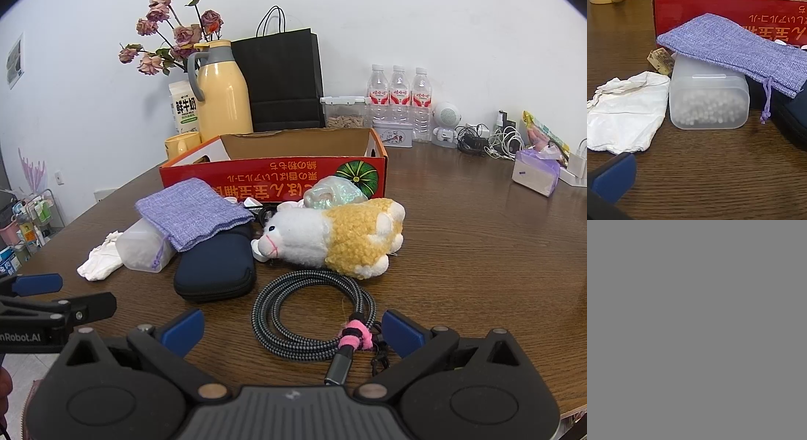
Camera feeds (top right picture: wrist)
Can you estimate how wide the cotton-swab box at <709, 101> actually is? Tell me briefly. Measured across, the cotton-swab box at <709, 101> comes to 6.4 centimetres.
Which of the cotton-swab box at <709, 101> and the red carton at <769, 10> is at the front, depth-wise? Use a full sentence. Between the red carton at <769, 10> and the cotton-swab box at <709, 101>, the nearer to the camera turns out to be the cotton-swab box.
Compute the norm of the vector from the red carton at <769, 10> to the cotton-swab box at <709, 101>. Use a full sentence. Measured in 3D, the distance from the red carton at <769, 10> to the cotton-swab box at <709, 101> is 17.3 centimetres.
